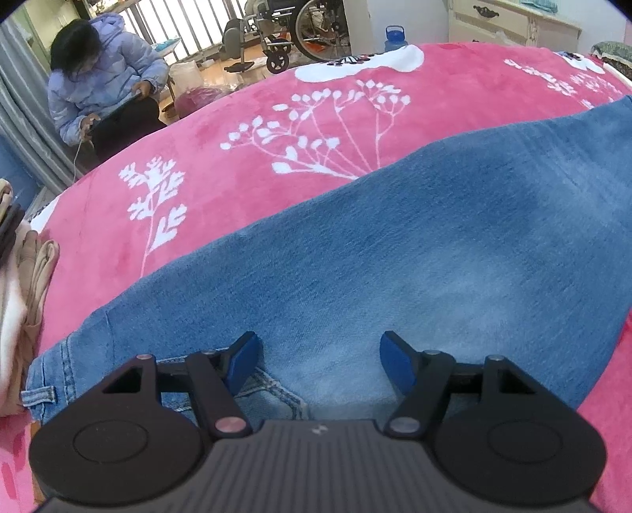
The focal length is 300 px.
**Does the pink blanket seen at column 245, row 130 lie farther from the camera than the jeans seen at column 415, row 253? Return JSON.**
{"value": true}

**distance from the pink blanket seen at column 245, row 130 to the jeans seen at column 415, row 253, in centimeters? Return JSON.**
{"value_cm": 22.2}

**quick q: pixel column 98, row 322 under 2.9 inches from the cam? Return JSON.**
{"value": false}

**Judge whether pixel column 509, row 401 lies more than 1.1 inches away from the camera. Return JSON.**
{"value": true}

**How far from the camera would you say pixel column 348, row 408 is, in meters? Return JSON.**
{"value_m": 0.124}

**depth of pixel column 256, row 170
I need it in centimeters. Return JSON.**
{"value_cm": 24.2}

